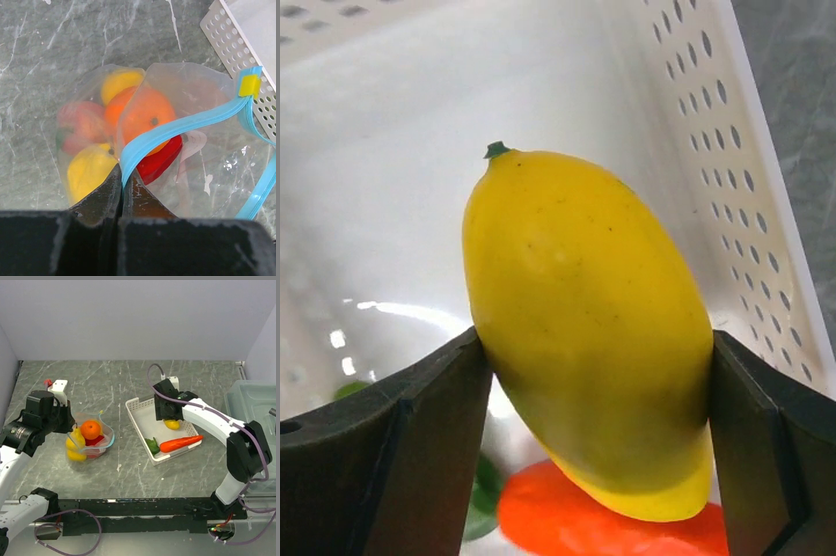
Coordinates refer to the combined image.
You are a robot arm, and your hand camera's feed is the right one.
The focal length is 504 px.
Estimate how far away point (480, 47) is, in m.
0.209
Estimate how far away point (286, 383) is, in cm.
20.6
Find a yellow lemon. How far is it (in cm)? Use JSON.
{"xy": [590, 324], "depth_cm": 11.0}
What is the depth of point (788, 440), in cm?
7.7
